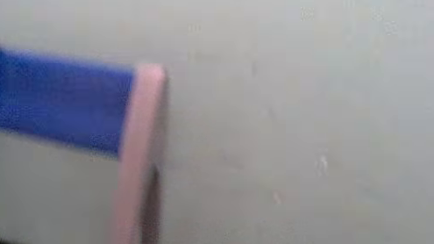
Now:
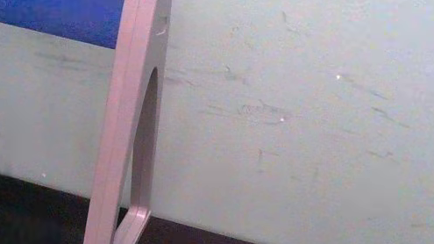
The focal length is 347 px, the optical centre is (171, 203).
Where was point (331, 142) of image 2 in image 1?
[325, 216]
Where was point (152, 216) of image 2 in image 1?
out of view
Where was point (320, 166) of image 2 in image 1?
[317, 238]
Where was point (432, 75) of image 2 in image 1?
[411, 156]
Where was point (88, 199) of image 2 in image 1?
out of view
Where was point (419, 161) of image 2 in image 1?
[413, 232]
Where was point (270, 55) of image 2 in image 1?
[260, 142]
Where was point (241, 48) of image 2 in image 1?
[233, 137]
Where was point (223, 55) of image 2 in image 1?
[217, 143]
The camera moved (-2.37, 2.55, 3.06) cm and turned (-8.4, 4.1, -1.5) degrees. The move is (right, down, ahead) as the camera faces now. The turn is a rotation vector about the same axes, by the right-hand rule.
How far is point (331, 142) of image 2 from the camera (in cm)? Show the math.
Match in image 1: (325, 216)
Lens distortion: small
With the camera's turn undone = (325, 216) rotated by (8.4, -4.1, 1.5) degrees = (297, 169)
Parallax in x = 297 − 331 = -34 px
Pixels from centre = 297 − 171 = 126 px
Depth = (focal length × move right − pixels from centre × move ahead) / parallax = (347 × (-2.37) − 126 × 3.06) / (-34) = (-822.39 − 385.56) / (-34) = -1207.95 / (-34) = 35.5 cm
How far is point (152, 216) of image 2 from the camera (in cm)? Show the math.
Match in image 1: out of view, so can't triangulate
Estimated depth ≈ 42.9 cm
